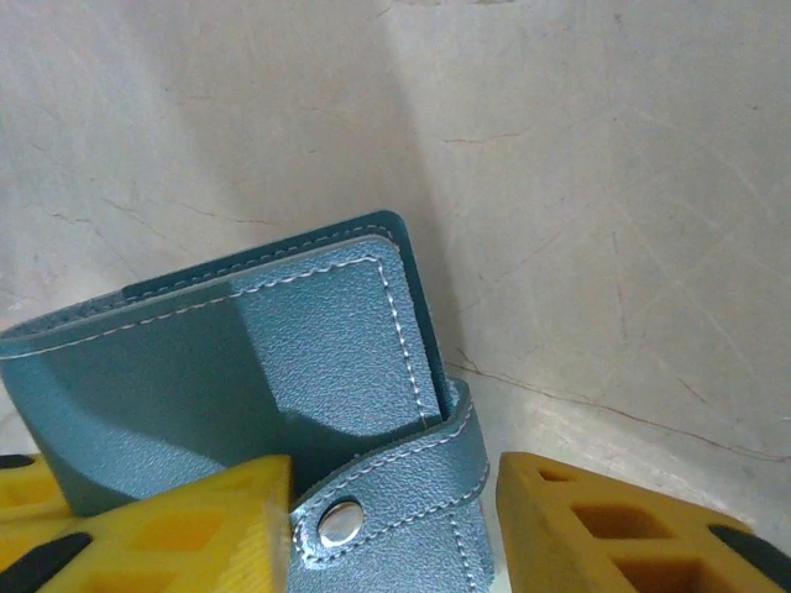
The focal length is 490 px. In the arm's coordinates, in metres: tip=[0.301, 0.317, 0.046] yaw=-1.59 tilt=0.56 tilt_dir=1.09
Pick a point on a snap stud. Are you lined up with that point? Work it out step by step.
Snap stud: pixel (340, 521)
Where the gripper would land: (397, 481)
Gap right in the image ≈ -0.007 m
Gap up in the image ≈ -0.005 m
Image right, in the arm's axes = (cos(yaw), sin(yaw)) = (cos(-1.59), sin(-1.59)) = (-0.019, -1.000)
Image up, in the arm's axes = (-sin(yaw), cos(yaw)) = (1.000, -0.019)
Move = gap right · image right + gap up · image up = -0.007 · (-0.019, -1.000) + (-0.005) · (1.000, -0.019) = (-0.005, 0.007) m
Goal = tip + move = (0.301, 0.317) + (-0.005, 0.007) = (0.296, 0.324) m
Length of the move = √((-0.005)² + 0.007²) = 0.009 m
Lined up (within 0.02 m)? 0.009 < 0.02, so yes
